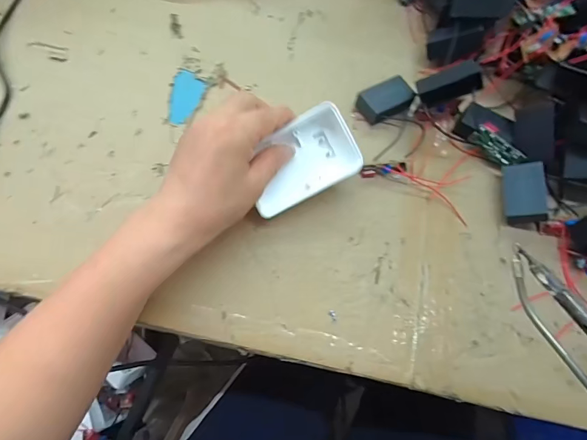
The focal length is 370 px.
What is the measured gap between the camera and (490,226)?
0.32 meters

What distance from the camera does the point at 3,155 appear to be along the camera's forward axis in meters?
0.31

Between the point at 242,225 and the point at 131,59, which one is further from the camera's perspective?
the point at 131,59

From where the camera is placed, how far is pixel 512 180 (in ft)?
1.04

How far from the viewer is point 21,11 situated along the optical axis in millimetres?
364

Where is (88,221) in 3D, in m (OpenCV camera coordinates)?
(-0.170, 0.001, 0.293)

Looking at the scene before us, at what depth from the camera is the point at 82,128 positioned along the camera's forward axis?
0.32 metres

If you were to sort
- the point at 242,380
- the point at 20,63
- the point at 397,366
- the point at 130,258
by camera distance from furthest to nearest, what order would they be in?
the point at 242,380
the point at 20,63
the point at 397,366
the point at 130,258

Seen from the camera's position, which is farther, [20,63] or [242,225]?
[20,63]

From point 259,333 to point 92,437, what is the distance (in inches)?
9.09

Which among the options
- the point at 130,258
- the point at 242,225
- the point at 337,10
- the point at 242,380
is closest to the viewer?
the point at 130,258

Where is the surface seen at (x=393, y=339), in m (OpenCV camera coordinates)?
(0.074, 0.089, 0.278)

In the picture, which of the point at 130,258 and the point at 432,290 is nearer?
the point at 130,258

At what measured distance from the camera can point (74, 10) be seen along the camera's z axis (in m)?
0.37

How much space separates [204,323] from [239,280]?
0.04m

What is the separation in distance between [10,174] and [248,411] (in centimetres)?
36.3

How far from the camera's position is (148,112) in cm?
33.5

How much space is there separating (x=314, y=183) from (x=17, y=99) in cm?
28.9

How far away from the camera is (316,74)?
36.8cm

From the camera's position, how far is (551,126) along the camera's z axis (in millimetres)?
311

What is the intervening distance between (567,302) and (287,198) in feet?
0.60

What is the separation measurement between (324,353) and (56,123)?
0.31 metres

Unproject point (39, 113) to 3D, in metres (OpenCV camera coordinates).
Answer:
(-0.234, -0.099, 0.325)
